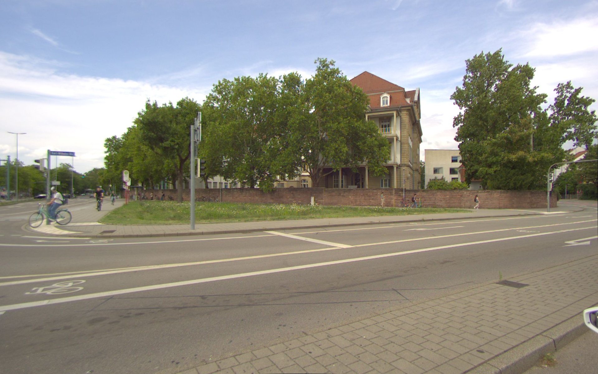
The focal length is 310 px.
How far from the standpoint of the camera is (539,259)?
7.05 metres

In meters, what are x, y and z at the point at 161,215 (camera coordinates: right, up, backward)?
(-8.09, -1.46, -17.78)

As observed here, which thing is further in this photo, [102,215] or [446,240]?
[102,215]

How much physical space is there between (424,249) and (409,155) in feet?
172

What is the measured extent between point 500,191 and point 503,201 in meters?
1.35

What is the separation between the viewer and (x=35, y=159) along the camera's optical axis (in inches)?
574

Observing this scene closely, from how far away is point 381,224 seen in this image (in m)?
16.8

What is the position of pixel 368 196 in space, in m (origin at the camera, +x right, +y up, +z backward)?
(8.74, -0.95, -39.72)

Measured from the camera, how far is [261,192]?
46786 mm

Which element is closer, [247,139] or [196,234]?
[196,234]

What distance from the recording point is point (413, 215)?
866 inches

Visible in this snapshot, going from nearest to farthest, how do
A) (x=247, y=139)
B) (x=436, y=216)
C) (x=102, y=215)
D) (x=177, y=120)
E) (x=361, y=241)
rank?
(x=361, y=241), (x=102, y=215), (x=436, y=216), (x=177, y=120), (x=247, y=139)

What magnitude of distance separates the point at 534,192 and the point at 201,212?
43.6 meters

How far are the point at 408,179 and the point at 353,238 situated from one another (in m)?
49.2

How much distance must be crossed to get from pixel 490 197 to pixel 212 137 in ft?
121

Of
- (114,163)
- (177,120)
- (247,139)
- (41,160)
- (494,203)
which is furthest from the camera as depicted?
(114,163)

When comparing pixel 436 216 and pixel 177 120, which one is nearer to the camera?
pixel 436 216

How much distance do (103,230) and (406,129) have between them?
46790 millimetres

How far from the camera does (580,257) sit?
6.71 metres

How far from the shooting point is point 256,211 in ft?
66.6

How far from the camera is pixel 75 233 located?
12310 mm

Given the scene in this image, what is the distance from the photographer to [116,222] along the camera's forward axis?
15183mm

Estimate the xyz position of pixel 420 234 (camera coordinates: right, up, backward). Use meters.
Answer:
(4.71, -1.71, -12.06)
